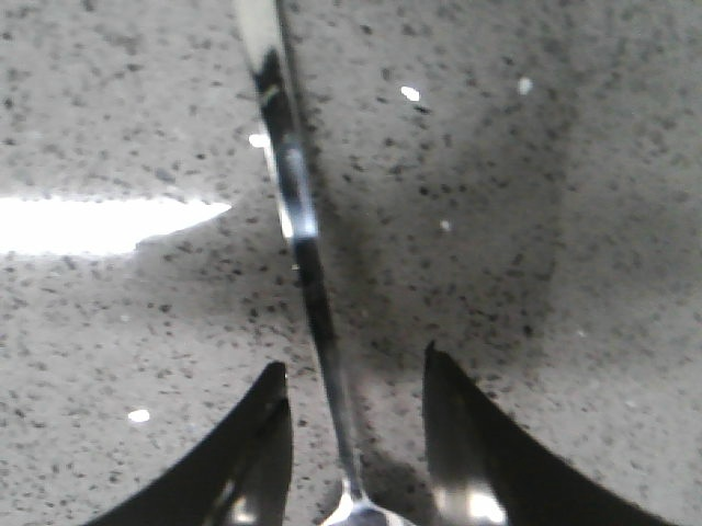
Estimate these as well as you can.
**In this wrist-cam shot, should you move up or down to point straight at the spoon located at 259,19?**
From the wrist cam's viewpoint, getting the tool on the spoon located at 259,19 means going up.

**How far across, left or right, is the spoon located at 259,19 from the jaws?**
The left/right displacement of the spoon located at 259,19 relative to the tool tip is 0.9 inches left.

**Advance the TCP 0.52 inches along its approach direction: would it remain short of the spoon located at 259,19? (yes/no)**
Yes.

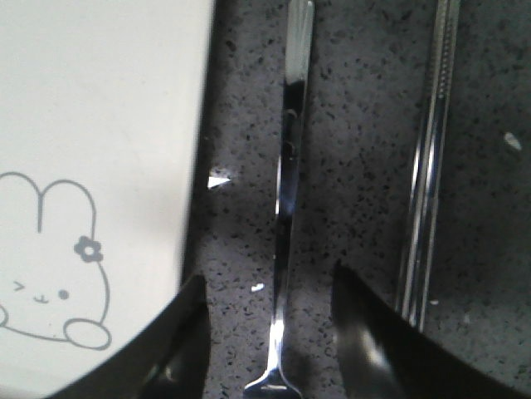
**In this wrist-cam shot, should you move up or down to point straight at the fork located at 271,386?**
From the wrist cam's viewpoint, getting the tool on the fork located at 271,386 means going down.

